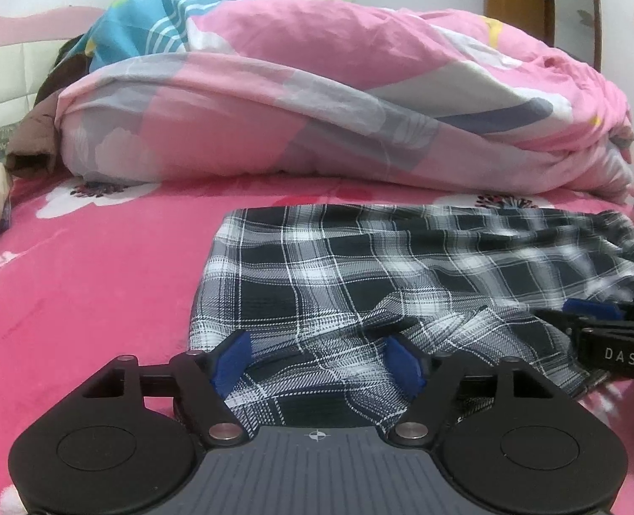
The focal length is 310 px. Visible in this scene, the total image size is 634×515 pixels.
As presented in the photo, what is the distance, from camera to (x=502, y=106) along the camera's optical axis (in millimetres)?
308

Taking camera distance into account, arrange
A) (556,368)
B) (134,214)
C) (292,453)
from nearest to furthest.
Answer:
1. (292,453)
2. (556,368)
3. (134,214)

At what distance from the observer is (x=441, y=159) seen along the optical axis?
35.4cm

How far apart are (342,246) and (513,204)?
322 millimetres

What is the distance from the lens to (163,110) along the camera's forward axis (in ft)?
1.015

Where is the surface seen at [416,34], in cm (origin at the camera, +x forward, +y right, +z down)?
(27.6, 11.1, -25.1)

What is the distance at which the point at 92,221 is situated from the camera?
0.290 m

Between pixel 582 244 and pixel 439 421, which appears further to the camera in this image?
pixel 582 244

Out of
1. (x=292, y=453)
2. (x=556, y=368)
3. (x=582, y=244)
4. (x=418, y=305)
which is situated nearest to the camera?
(x=292, y=453)

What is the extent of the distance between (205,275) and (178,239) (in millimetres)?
95

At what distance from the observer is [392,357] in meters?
0.125

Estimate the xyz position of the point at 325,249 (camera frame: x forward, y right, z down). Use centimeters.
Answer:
(22.7, 0.6, -0.6)

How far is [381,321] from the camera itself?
153 millimetres

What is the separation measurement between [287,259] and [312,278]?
0.027 m

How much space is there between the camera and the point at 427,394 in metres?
0.073

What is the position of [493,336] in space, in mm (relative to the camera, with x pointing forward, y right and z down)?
(137, 88, 39)

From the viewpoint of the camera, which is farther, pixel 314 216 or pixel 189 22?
pixel 189 22

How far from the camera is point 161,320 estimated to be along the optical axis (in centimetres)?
16.6

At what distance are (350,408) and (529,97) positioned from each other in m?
0.422

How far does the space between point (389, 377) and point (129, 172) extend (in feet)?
1.363

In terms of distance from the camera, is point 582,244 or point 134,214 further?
point 134,214

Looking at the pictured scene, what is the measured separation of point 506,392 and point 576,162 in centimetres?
60.0

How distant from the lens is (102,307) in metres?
0.170
